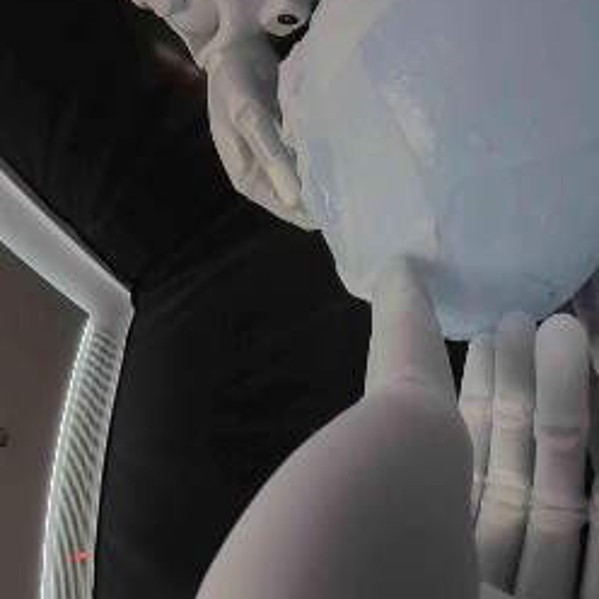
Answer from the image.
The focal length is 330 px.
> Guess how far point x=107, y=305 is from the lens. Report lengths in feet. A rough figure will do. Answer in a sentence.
In camera coordinates, point x=107, y=305 has a depth of 6 feet.
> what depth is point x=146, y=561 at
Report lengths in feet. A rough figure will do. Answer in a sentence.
Along the camera's viewing axis, point x=146, y=561 is 3 feet out.
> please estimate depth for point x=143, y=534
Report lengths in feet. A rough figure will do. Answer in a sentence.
Along the camera's viewing axis, point x=143, y=534 is 3 feet out.
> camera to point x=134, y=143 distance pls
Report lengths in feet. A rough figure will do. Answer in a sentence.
The range from the camera to point x=134, y=143 is 5 feet.
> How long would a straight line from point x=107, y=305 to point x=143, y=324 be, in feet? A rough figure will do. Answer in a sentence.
A straight line from point x=107, y=305 to point x=143, y=324 would be 1 foot long.
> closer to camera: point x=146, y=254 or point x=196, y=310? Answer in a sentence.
For point x=146, y=254 versus point x=196, y=310, closer to the camera is point x=196, y=310.
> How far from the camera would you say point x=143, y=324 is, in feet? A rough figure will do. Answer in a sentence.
Measured from the camera, point x=143, y=324 is 6 feet away.
